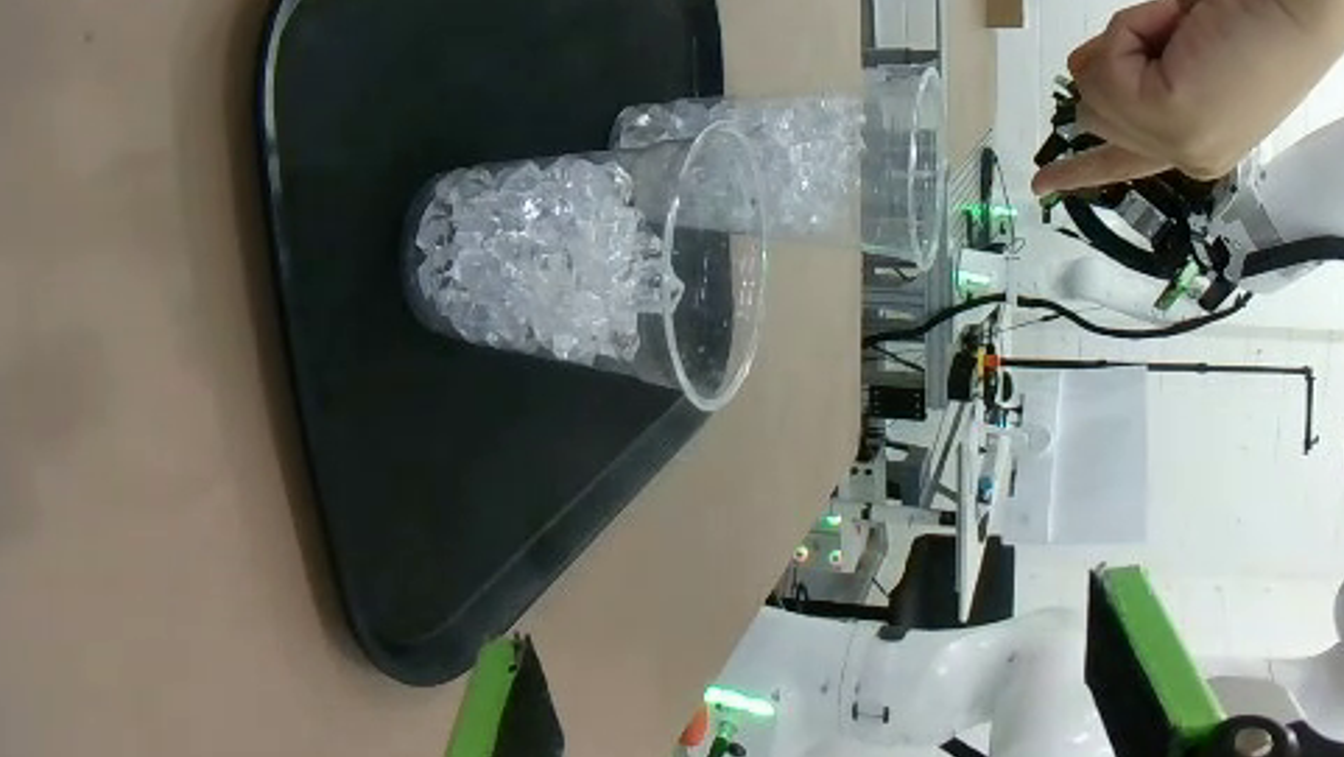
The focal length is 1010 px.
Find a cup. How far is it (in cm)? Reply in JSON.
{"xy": [610, 261], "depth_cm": 28.9}
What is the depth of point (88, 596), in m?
0.20
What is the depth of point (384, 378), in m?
0.32
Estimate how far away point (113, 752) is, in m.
0.21
